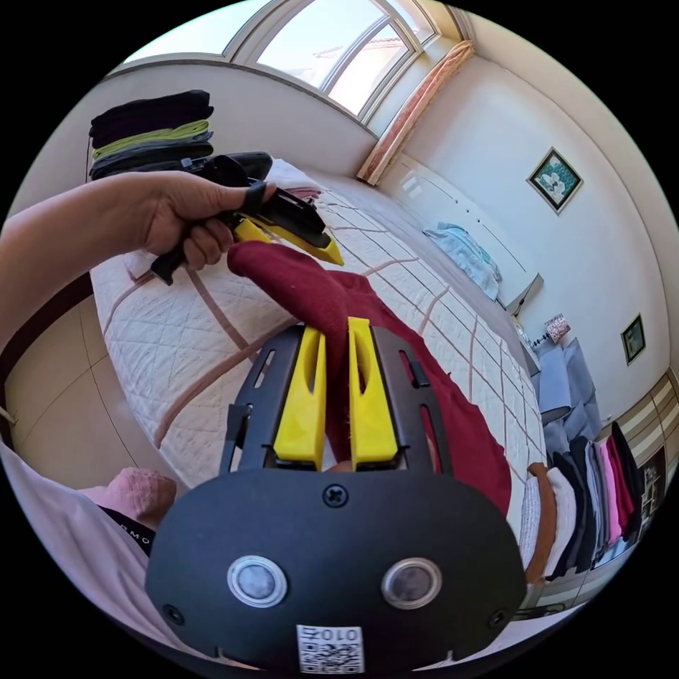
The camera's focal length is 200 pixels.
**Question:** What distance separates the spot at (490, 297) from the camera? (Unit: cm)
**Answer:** 150.1 cm

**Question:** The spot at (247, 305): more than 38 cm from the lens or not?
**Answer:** Nope

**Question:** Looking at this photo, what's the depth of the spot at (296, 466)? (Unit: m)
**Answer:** 0.059 m

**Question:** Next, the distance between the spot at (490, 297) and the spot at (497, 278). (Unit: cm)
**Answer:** 49.8 cm

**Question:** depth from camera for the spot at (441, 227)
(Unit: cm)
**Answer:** 174.8 cm

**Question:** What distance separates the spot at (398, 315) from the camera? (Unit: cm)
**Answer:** 48.6 cm

